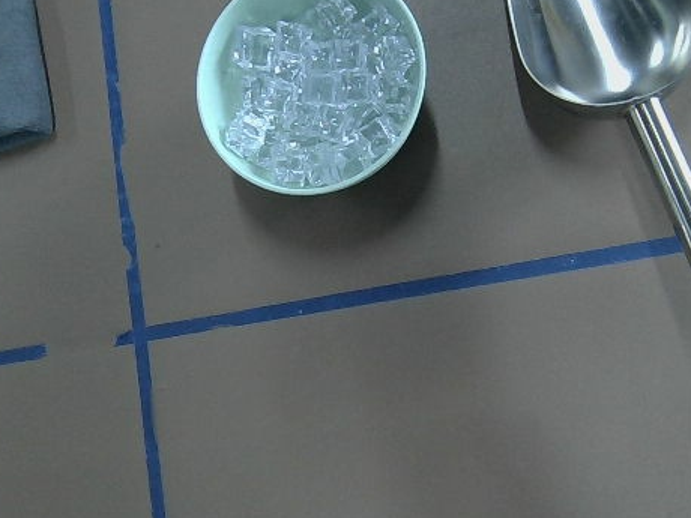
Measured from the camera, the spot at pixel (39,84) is four hundred ninety millimetres away.
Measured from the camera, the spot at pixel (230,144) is four hundred eleven millimetres away.
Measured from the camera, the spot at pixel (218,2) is four hundred seventy-five millimetres away.
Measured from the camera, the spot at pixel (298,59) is four hundred sixteen millimetres away.
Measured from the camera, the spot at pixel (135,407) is four hundred sixty-four millimetres away.
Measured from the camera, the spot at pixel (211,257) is four hundred sixty millimetres away.
